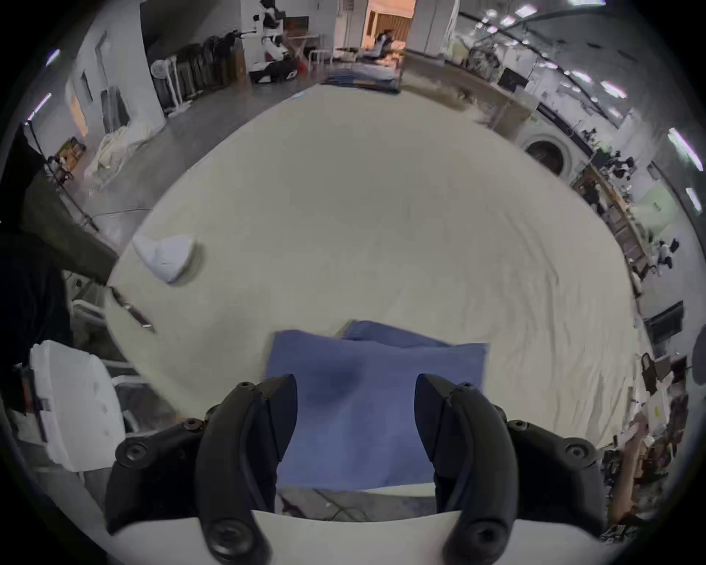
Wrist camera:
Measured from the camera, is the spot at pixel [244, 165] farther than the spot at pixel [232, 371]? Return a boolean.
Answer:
True
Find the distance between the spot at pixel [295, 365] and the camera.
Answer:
0.201 m.
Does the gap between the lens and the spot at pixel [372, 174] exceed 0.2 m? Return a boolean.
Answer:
True
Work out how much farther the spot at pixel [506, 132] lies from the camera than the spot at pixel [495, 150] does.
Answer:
0.487 m.
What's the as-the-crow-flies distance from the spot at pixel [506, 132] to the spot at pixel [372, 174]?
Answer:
1.573 m.
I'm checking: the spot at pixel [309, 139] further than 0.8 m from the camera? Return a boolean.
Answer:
False
